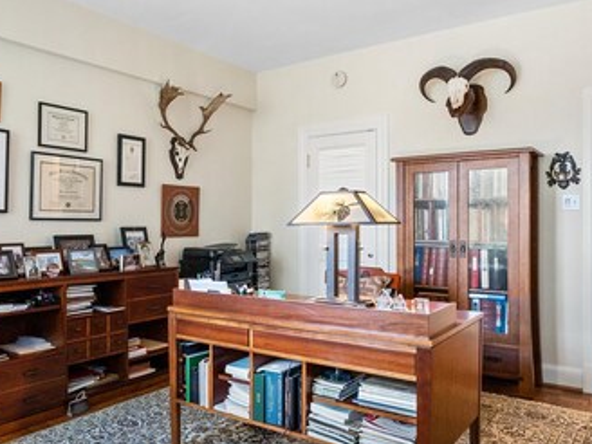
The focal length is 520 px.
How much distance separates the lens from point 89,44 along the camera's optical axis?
376 centimetres

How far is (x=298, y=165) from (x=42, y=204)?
2432mm

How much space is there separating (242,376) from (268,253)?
2.82 m

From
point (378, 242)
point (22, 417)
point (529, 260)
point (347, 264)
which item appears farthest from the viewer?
point (378, 242)

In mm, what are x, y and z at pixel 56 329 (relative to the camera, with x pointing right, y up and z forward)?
(-1536, -686, 3255)

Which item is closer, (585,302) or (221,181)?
(585,302)

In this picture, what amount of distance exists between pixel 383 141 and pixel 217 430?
9.19 feet

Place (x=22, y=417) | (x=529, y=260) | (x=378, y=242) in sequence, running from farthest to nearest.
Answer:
(x=378, y=242)
(x=529, y=260)
(x=22, y=417)

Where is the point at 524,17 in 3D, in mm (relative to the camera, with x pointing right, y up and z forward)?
(1697, 1538, 3999)

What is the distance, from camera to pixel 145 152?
14.2ft

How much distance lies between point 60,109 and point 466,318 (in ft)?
9.98

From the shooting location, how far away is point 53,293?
10.7ft

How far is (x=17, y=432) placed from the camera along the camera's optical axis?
2.92 m

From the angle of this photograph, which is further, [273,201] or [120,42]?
[273,201]

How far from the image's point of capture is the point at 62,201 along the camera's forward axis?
12.2ft

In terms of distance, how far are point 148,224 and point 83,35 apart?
1.58m

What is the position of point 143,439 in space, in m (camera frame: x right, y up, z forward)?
(-0.85, -1.20, 2.86)

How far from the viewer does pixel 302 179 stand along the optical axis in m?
5.12

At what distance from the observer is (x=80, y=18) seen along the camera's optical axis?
3687mm

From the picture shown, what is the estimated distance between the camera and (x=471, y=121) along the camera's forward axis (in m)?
4.18

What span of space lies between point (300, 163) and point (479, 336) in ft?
9.60

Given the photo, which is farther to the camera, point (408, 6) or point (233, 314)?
point (408, 6)

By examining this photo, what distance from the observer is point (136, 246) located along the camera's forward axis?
13.5 feet
